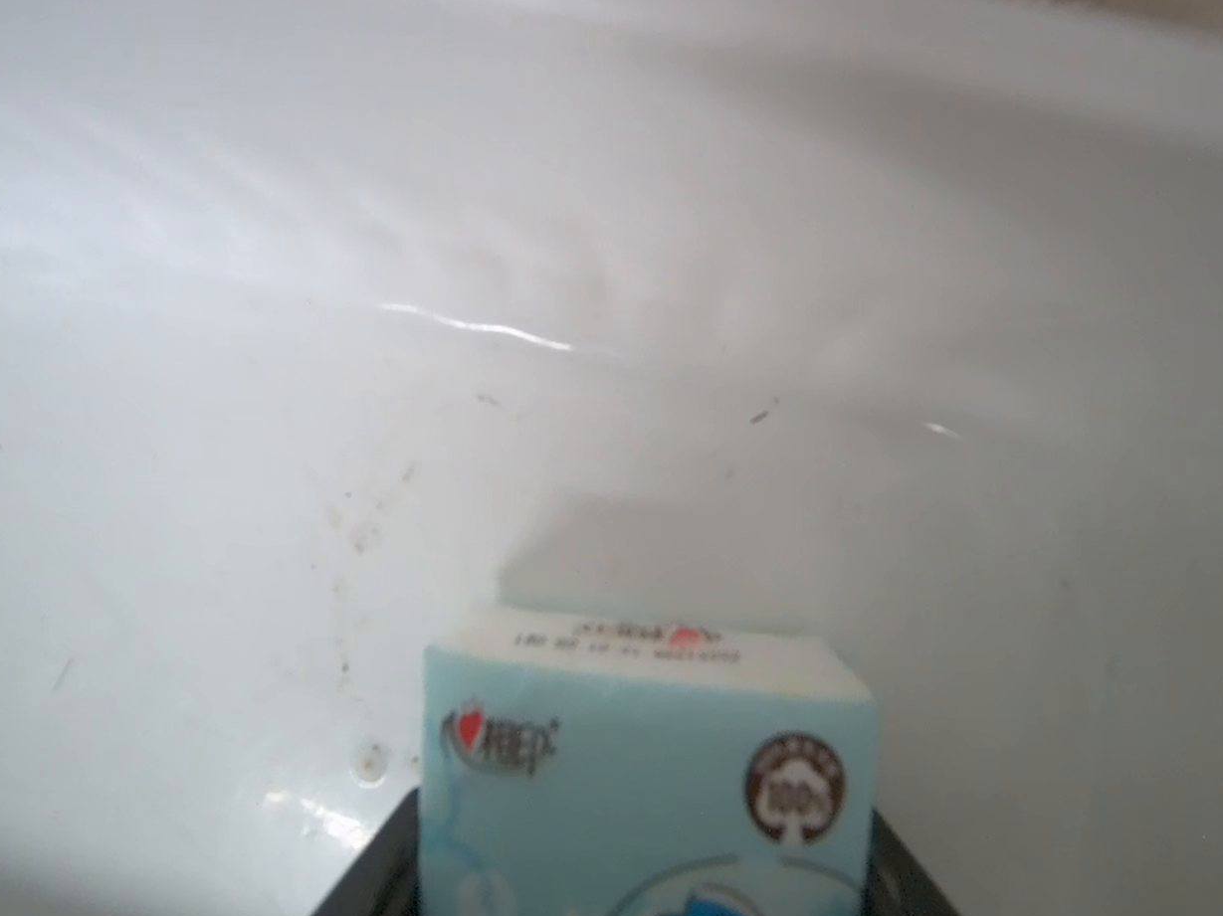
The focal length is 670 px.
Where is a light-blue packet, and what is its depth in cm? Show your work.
Location: (648, 789)
Endpoints: (421, 826), (868, 843)
Size in the image = √((868 − 421)² + (843 − 826)²) = 447 px
Actual size ≈ 4.8 cm
Distance = focal length × actual size ÷ size in the image = 670 × 4.8 ÷ 447 = 7.2 cm
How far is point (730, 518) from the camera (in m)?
0.102
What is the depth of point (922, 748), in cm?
10.2
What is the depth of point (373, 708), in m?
0.107
